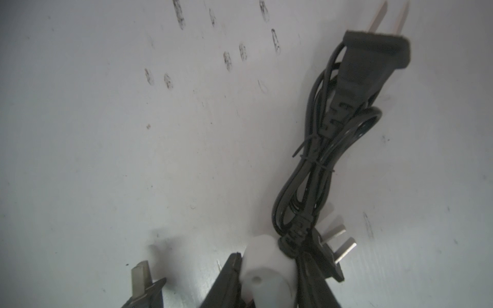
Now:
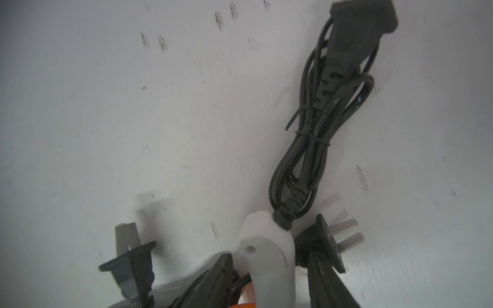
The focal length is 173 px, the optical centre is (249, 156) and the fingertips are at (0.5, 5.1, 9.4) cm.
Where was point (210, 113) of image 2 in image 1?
[217, 153]
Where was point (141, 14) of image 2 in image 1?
[146, 51]
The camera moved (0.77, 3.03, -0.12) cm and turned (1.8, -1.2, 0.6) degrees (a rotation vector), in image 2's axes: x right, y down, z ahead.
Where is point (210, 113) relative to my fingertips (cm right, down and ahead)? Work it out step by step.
Match in image 1: (217, 153)
Lens distortion: small
With the camera's turn undone = (217, 153) rotated by (-1.8, 1.2, -0.6) degrees = (221, 159)
Parallax in y = 159 - 113 = 46 px
Pixels from centre = 159 - 156 = 3 px
Depth = (focal length · move down - pixels from centre · move ahead) / parallax = (173 · 3.03 - 3 · (-0.12)) / 46 = (524.19 - (-0.36)) / 46 = 524.55 / 46 = 11.4 cm
Right of the camera ≈ -2.5 cm
Down from the camera ≈ -2.7 cm
From the fingertips = (right, down, depth) - fingertips = (-2.5, -2.7, 11.4) - (0.5, 5.1, 9.4) = (-3.0, -7.8, 2.0) cm
If I closed now, would that point be between the fingertips? no
